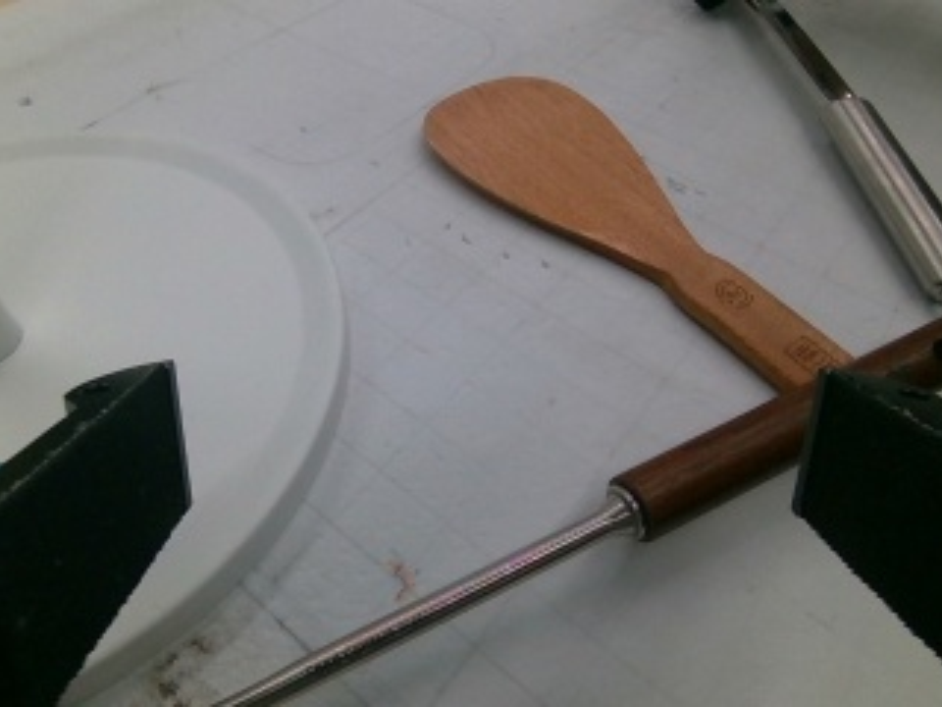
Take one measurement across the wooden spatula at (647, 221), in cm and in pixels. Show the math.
True size ≈ 17.8 cm
Endpoints: (458, 94), (842, 351)
Size in the image = sqrt((842 - 458)^2 + (351 - 94)^2) = 462 px
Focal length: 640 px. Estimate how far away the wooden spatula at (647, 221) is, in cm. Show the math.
Distance = focal length * true size / size in the image = 640 * 17.8 / 462 = 24.7 cm
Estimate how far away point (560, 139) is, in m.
0.262
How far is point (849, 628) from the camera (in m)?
0.155
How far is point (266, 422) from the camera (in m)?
0.173
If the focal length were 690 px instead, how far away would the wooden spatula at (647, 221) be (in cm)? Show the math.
Distance = focal length * true size / size in the image = 690 * 17.8 / 462 = 26.6 cm
